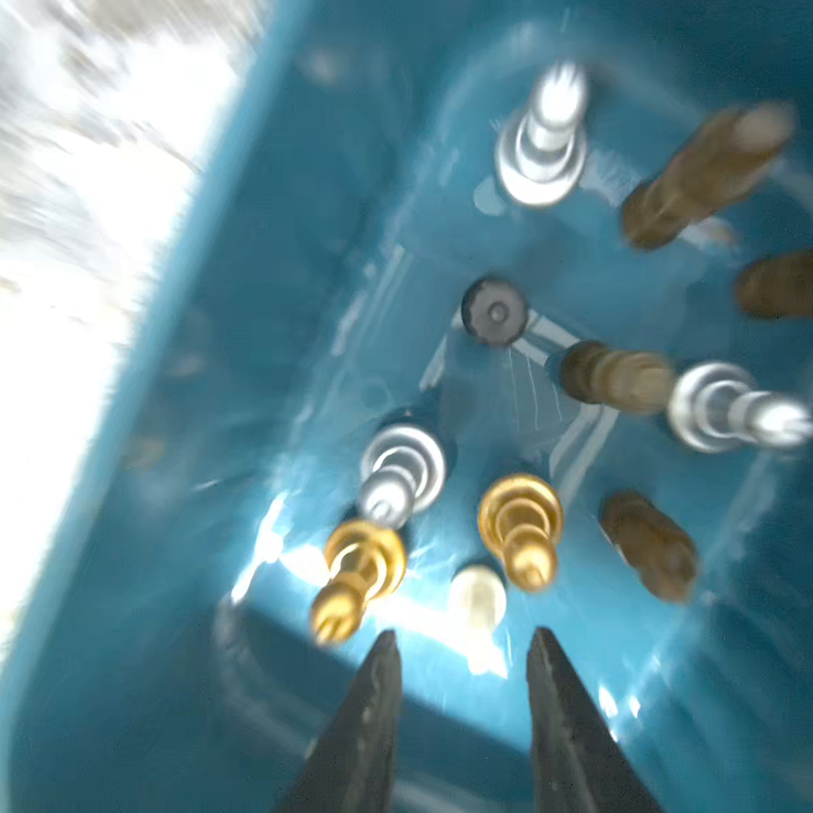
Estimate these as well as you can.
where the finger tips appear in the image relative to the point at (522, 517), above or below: below
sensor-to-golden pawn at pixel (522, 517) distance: 129 mm
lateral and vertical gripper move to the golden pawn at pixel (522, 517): right 14 mm, then up 2 mm
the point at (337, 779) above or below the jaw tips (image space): below
